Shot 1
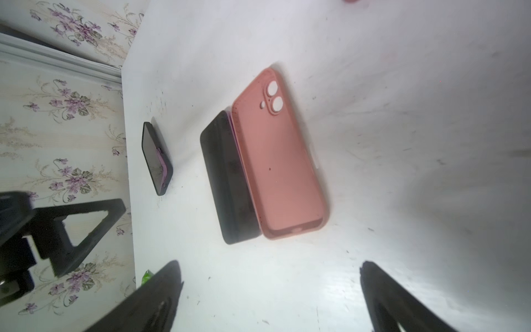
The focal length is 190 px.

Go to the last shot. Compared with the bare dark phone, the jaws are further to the right in the image.
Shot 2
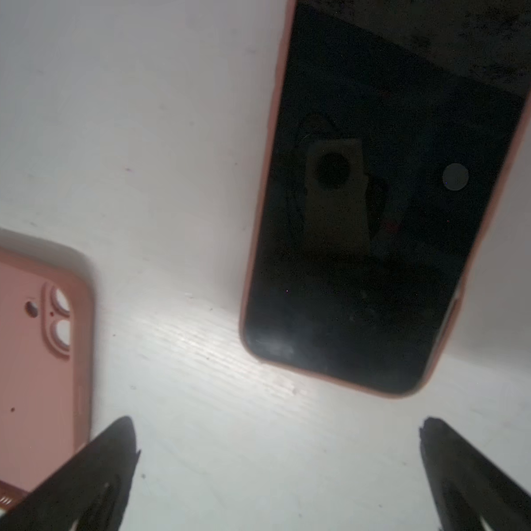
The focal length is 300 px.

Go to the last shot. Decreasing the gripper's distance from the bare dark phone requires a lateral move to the right.
